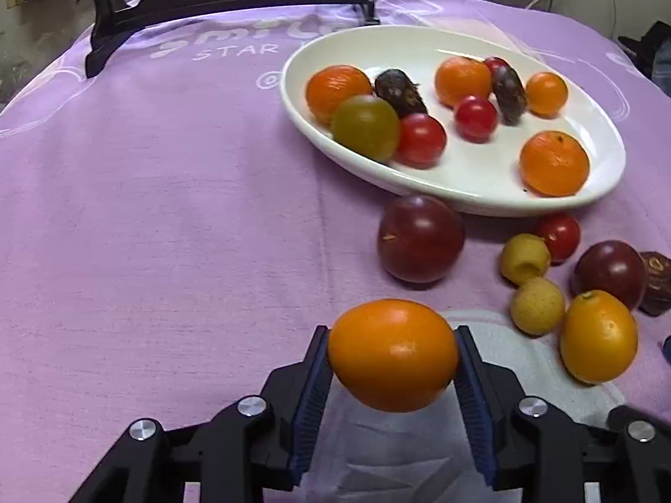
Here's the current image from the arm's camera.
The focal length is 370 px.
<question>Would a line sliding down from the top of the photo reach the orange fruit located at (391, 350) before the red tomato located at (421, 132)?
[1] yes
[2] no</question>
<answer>[2] no</answer>
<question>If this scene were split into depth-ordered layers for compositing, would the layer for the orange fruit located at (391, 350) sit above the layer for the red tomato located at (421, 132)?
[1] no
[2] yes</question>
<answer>[2] yes</answer>
